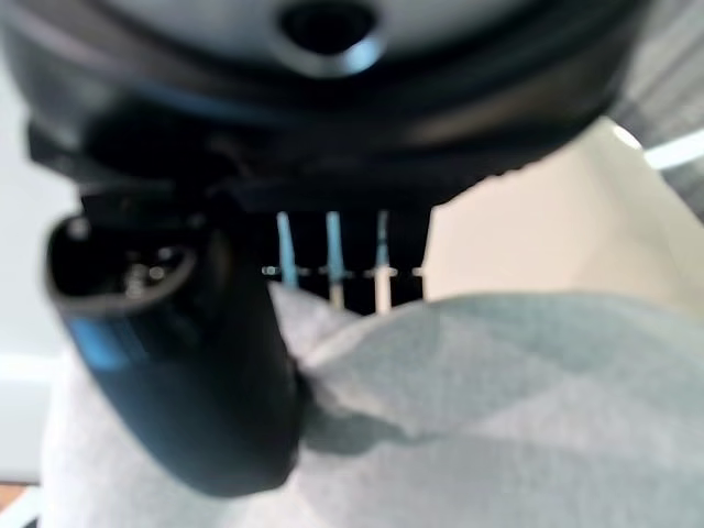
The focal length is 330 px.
> Which of the spot at pixel (473, 442) and the spot at pixel (198, 36) is at the greater distance from the camera?
The more distant is the spot at pixel (473, 442).
> How far apart are the spot at pixel (442, 186) and the spot at pixel (198, 36) in real space, point to point?
approx 5.0 centimeters
> Estimate the distance between the camera and the spot at pixel (441, 176).
6.6 centimeters from the camera.
> Guess how far the spot at pixel (442, 186) is from the lens.
The camera is 7.2 centimeters from the spot at pixel (442, 186).
> Compute the depth of the spot at pixel (595, 296) in camera coordinates.
Roughly 10.5 centimeters from the viewpoint.
> Straight-line distance, the spot at pixel (118, 347) to the spot at pixel (441, 176)?
That's roughly 6.9 centimeters.
> Please verify whether the lens is less than 20 centimeters from the spot at pixel (147, 498). (Y/N)
Y
